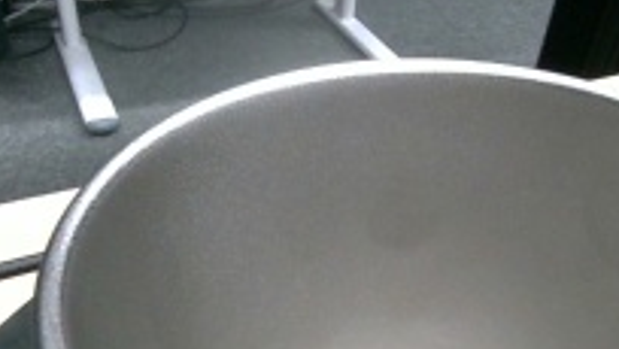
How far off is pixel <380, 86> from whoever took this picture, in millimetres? Roughly 91 millimetres
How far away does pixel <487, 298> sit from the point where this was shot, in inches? Roughly 4.1 inches
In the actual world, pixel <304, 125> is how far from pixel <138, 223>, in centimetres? Roughly 2.7 centimetres
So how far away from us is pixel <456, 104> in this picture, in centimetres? Roughly 9.3 centimetres
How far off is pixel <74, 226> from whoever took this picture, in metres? Roughly 0.068 metres
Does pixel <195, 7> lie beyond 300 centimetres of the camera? No
